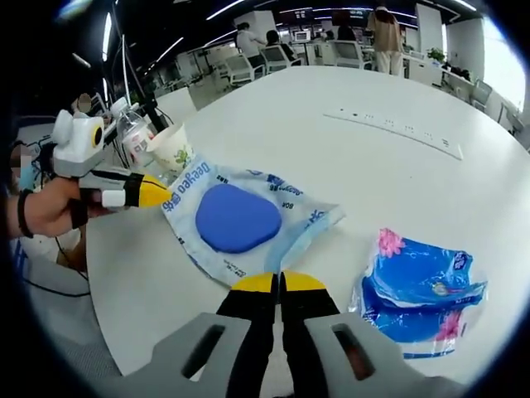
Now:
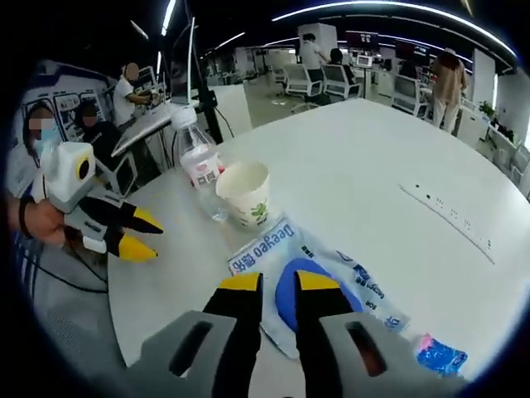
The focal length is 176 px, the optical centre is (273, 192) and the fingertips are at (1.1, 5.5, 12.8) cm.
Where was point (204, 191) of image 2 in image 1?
[141, 158]
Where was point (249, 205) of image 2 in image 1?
[171, 153]
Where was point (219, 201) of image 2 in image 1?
[154, 164]
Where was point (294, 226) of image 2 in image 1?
[210, 164]
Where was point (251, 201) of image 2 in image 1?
[171, 149]
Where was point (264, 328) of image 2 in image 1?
[186, 250]
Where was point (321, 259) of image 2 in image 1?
[235, 181]
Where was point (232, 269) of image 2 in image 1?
[164, 211]
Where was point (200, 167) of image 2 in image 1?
[134, 138]
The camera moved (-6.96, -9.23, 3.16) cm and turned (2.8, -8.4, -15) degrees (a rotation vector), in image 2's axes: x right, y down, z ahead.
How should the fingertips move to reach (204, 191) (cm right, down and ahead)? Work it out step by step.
Same point in image 1: (141, 158)
Lens distortion: too large to triangulate
Estimated depth: about 22.3 cm
Right of the camera: about -9.2 cm
Down from the camera: about -0.1 cm
From the fingertips = (right, down, depth) - fingertips = (-9.2, -0.1, 22.3) - (1.1, 5.5, 12.8) = (-10.3, -5.6, 9.5) cm
Would the fingertips close on that exact spot? no
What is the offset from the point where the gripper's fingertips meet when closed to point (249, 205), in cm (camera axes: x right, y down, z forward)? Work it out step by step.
Same point in image 1: (171, 153)
Lens distortion: too large to triangulate
Estimated depth: about 20.4 cm
Right of the camera = (x - centre x) * depth / focal length = (249 - 273) * 20.4 / 176 = -2.8 cm
Down from the camera = (y - centre y) * depth / focal length = (205 - 192) * 20.4 / 176 = 1.5 cm
From the fingertips = (right, down, depth) - fingertips = (-2.8, 1.5, 20.4) - (1.1, 5.5, 12.8) = (-3.9, -4.0, 7.6) cm
Would the fingertips close on that exact spot? no
